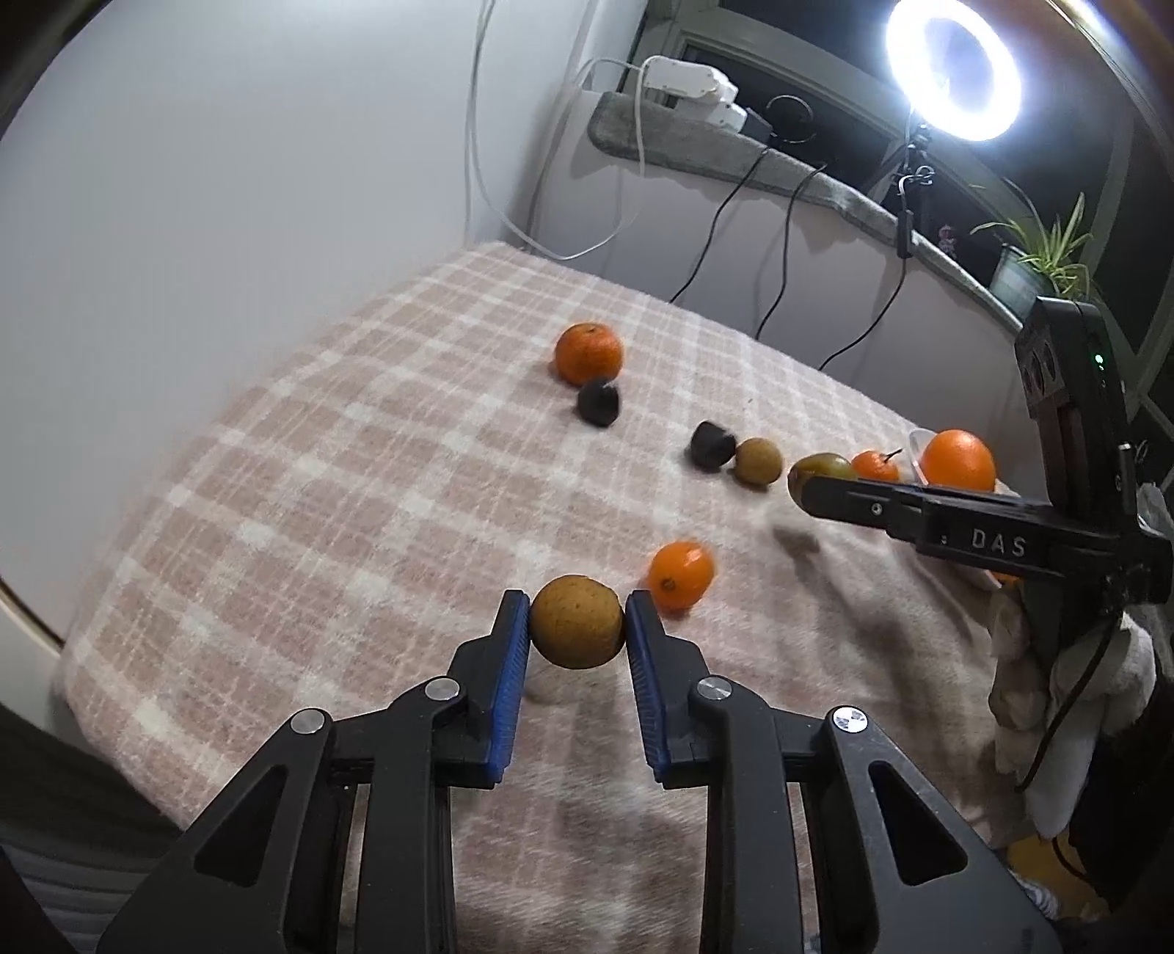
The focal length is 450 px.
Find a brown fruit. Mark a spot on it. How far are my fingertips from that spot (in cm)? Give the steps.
Where the fingertips would meet: pixel (577, 606), depth ≈ 13.1 cm
Brown fruit: pixel (577, 617), depth ≈ 11.0 cm
Ahead = object depth - fingertip depth = 11.0 - 13.1 = -2.1 cm
Right of the fingertips ≈ 0.0 cm
Down from the fingertips ≈ -0.3 cm
Total distance = √(ahead² + right² + down²) = √((-2.1)² + 0.0² + (-0.3)²) = 2.1 cm
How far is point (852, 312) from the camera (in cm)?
49.6
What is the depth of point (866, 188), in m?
0.44
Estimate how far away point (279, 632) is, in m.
0.11
